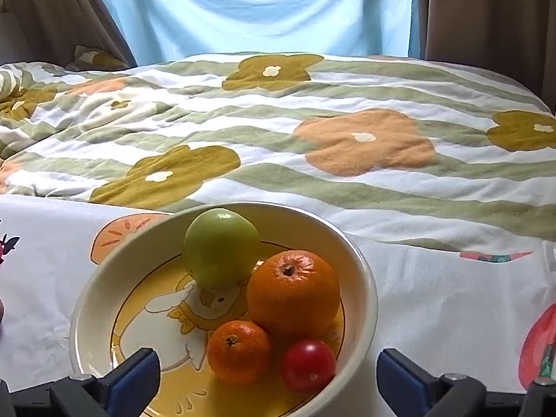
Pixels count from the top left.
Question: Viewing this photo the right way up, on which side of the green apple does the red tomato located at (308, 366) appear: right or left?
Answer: right

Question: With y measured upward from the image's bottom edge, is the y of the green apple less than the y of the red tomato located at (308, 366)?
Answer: no

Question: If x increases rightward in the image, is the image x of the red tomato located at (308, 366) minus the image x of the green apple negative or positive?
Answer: positive

